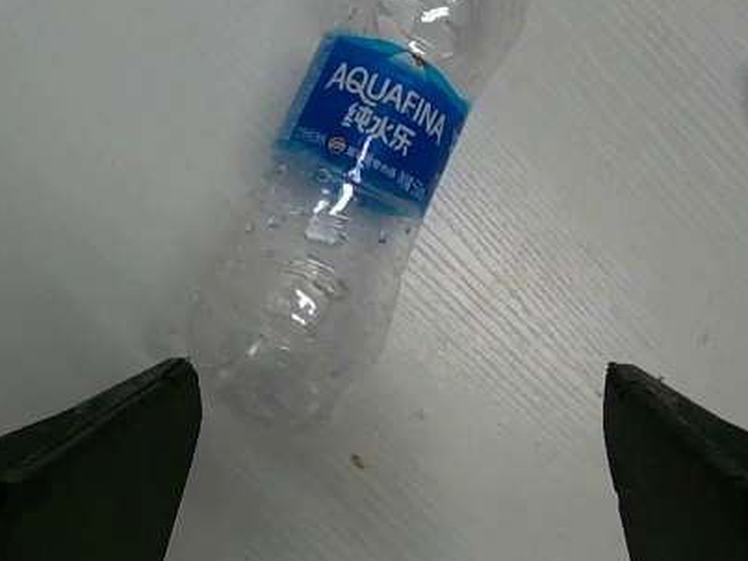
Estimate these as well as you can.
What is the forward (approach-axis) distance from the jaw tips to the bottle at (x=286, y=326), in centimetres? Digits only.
5.2
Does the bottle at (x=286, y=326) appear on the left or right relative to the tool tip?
left
